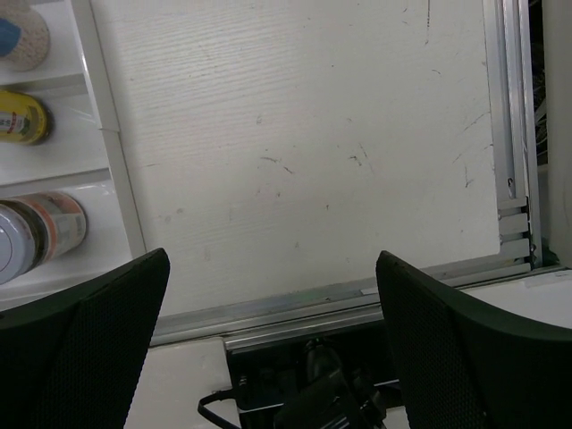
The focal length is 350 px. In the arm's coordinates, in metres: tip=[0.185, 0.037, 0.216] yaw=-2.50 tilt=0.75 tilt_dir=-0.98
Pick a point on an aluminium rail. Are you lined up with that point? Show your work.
Aluminium rail: at (357, 299)
Where the gripper would land, going straight down: (270, 208)
Offset right in the picture: about 0.094 m
Offset up in the picture: about -0.099 m
Picture right, in the arm's axes = (cos(yaw), sin(yaw)) = (cos(-2.50), sin(-2.50)) = (-0.801, -0.598)
Picture up, in the arm's axes = (-sin(yaw), cos(yaw)) = (0.598, -0.801)
Move = offset right * picture right + offset up * picture up = 0.094 * (-0.801, -0.598) + (-0.099) * (0.598, -0.801) = (-0.134, 0.023) m
Goal = tip + move = (0.185, 0.037) + (-0.134, 0.023) = (0.051, 0.060) m
Distance to move = sqrt((-0.134)^2 + 0.023^2) = 0.136 m
Lined up (within 0.02 m)? 0.136 >= 0.02, so no
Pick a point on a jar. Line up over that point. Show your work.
Jar: at (46, 229)
Where the gripper would land, going straight down: (270, 208)
Offset right in the picture: about -0.178 m
Offset up in the picture: about -0.009 m
Picture right, in the arm's axes = (cos(yaw), sin(yaw)) = (cos(-2.50), sin(-2.50)) = (-0.801, -0.598)
Picture up, in the arm's axes = (-sin(yaw), cos(yaw)) = (0.598, -0.801)
Move = offset right * picture right + offset up * picture up = -0.178 * (-0.801, -0.598) + (-0.009) * (0.598, -0.801) = (0.137, 0.114) m
Goal = tip + move = (0.185, 0.037) + (0.137, 0.114) = (0.322, 0.151) m
Distance to move = sqrt(0.137^2 + 0.114^2) = 0.178 m
Already lined up (within 0.02 m)? 0.178 >= 0.02, so no
